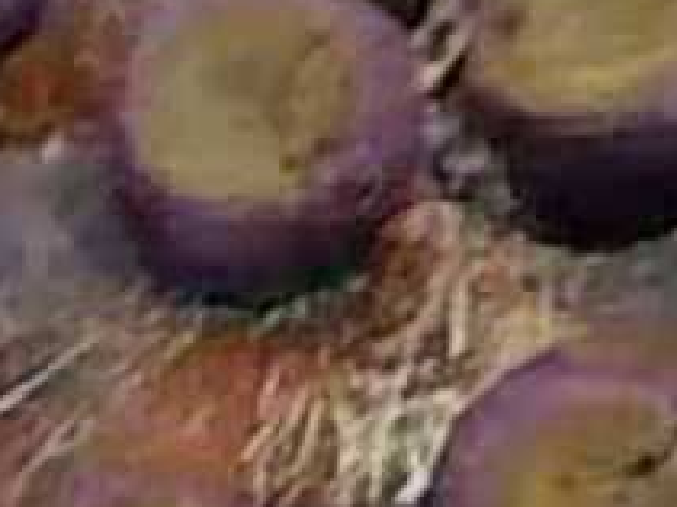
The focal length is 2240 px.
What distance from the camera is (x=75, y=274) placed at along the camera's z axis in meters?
0.580

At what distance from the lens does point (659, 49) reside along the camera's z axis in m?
0.596

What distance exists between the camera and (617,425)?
0.511 metres

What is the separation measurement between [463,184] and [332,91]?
4.8 cm

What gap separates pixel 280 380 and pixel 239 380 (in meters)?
0.010

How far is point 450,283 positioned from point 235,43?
3.27 inches

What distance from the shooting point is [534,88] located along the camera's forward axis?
0.603 m

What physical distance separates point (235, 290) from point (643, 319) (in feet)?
0.344

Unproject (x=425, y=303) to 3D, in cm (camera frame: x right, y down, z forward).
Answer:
(2.2, 1.3, 57.9)

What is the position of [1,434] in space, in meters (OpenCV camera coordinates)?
(-0.083, 0.045, 0.551)

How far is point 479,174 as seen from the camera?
23.72 inches

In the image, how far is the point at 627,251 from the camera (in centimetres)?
58.9

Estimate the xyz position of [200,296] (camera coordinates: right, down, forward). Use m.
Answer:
(-0.035, 0.011, 0.576)

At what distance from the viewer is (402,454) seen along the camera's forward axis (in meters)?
0.549

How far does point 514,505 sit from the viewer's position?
19.65 inches

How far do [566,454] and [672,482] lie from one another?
0.025m

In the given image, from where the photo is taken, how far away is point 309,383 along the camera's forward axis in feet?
1.840
